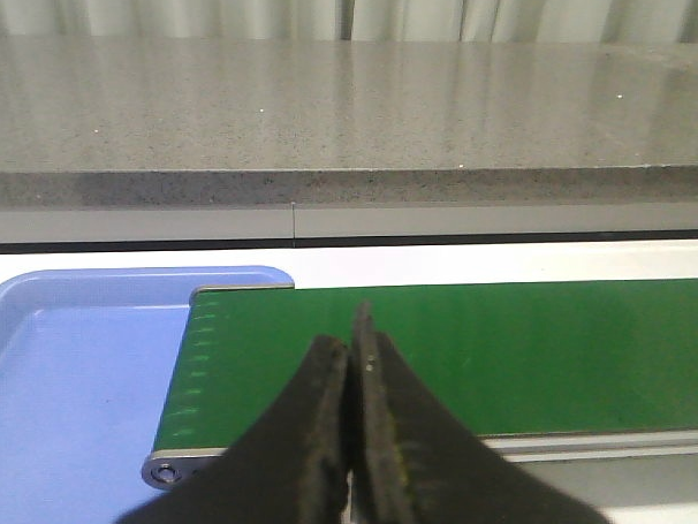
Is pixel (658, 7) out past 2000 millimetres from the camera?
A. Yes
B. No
B
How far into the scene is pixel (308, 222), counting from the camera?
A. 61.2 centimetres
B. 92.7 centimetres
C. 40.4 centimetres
A
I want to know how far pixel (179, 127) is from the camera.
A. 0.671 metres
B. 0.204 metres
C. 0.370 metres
A
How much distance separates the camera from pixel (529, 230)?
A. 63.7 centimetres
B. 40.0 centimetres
A
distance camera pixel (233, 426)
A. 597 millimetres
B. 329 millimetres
B
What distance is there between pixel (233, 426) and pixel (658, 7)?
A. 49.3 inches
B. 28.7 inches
A
